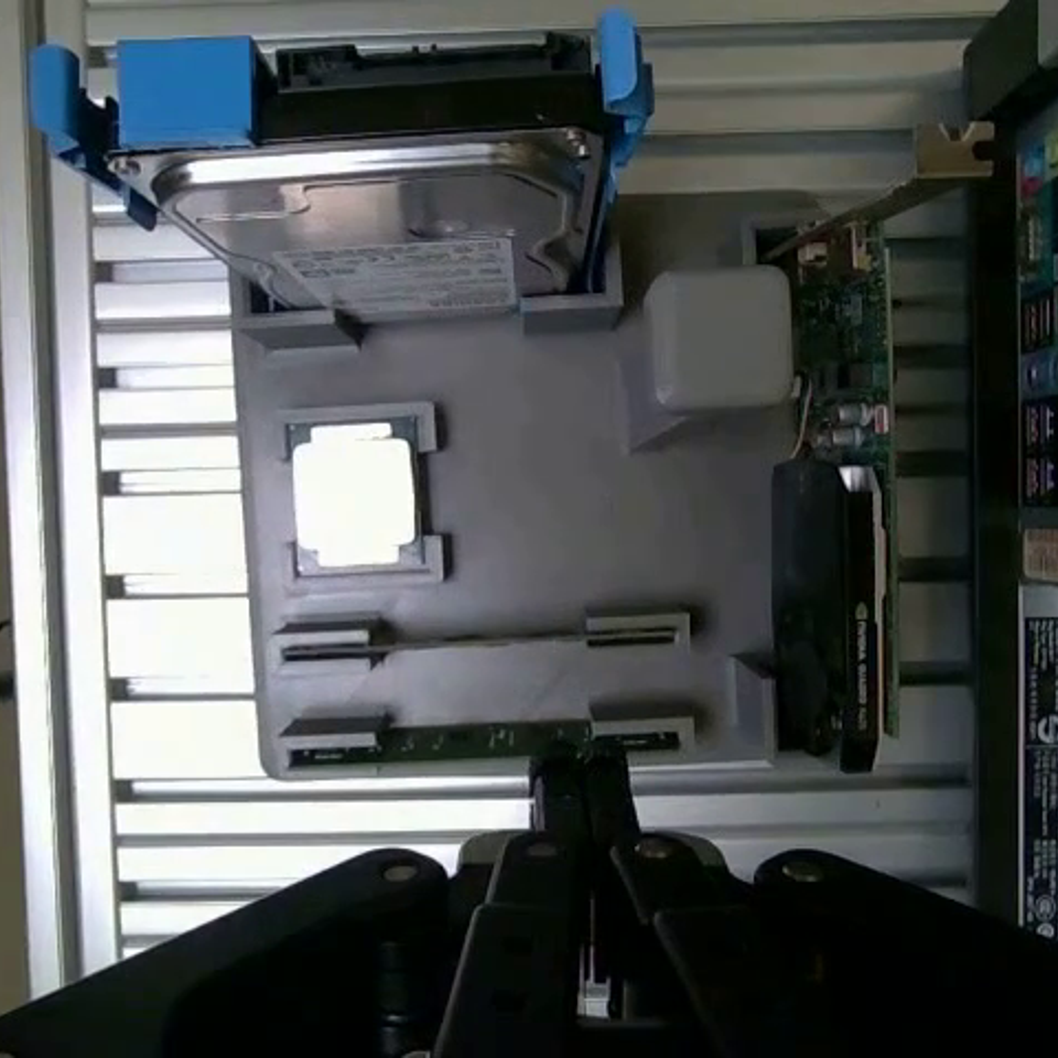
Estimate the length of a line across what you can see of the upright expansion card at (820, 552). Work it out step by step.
True size ≈ 16.8 cm
Endpoints: (788, 749), (880, 196)
Size in the image = √((880 - 788)² + (749 - 196)²) = 561 px
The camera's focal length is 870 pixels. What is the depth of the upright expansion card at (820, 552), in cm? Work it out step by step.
Depth = focal length × true size / size in the image = 870 × 16.8 / 561 = 26.1 cm
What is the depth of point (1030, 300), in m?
0.292
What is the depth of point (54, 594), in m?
0.333
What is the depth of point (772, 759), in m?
0.288
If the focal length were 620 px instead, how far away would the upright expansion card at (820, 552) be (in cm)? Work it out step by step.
Depth = focal length × true size / size in the image = 620 × 16.8 / 561 = 18.6 cm
